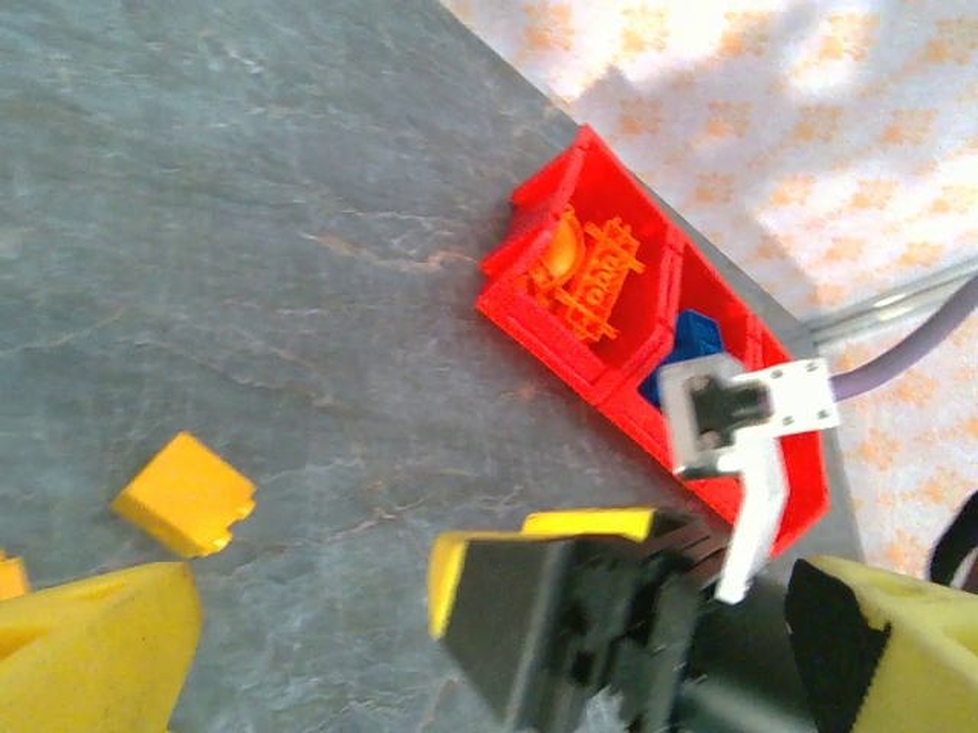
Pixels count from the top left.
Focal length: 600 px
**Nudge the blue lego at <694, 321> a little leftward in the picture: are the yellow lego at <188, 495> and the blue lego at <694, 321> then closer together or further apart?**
closer together

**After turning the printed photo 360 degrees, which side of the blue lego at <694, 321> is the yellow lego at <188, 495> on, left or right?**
left

